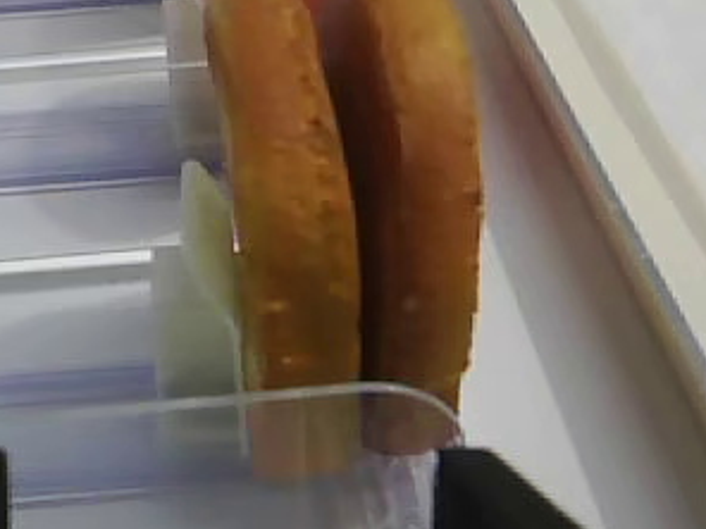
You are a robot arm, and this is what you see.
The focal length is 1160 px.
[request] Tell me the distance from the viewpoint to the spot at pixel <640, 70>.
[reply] 38.7 cm
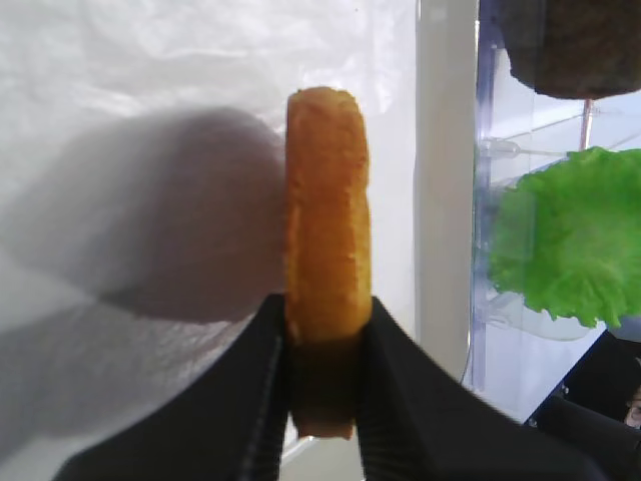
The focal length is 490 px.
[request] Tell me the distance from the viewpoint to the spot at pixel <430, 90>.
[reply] 22.3 cm
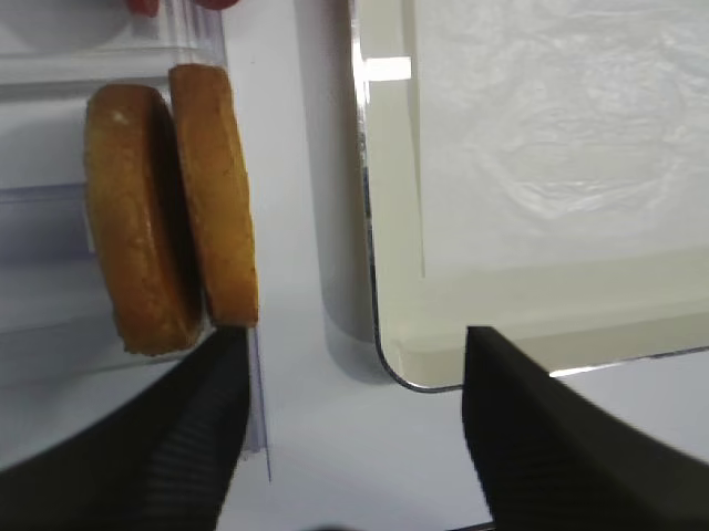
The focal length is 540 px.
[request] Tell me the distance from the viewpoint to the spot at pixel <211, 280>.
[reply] 16.6 cm
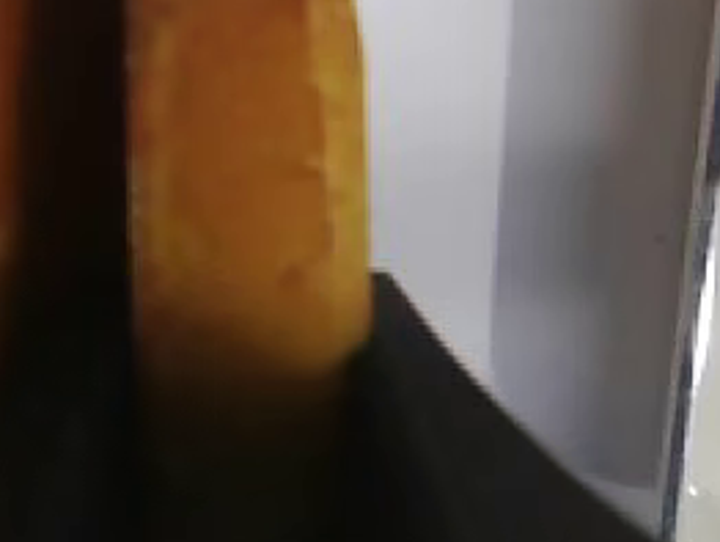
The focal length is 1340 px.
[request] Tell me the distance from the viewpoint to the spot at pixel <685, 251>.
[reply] 19.8 cm
